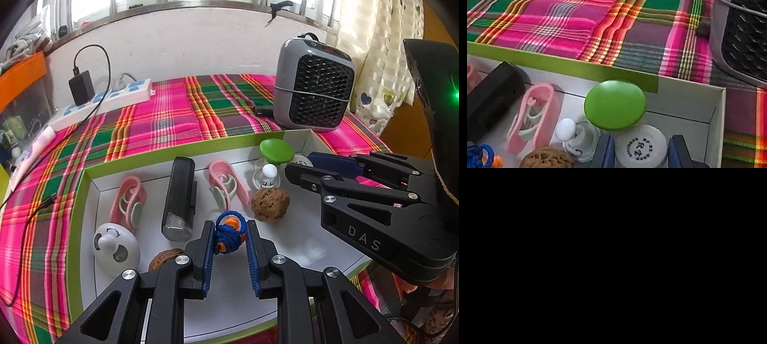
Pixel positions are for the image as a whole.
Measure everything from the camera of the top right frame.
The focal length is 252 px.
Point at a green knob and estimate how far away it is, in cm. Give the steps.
Location: (614, 104)
Edge pixels: (583, 105), (646, 105)
Size in the image = 646 - 583 = 63 px
Actual size ≈ 3.3 cm
Distance = focal length * actual size / size in the image = 252 * 3.3 / 63 = 13.2 cm
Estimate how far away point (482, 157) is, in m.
0.118
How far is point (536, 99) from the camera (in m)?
0.151
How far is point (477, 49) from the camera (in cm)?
16.9
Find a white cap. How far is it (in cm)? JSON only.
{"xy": [642, 153], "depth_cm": 11.9}
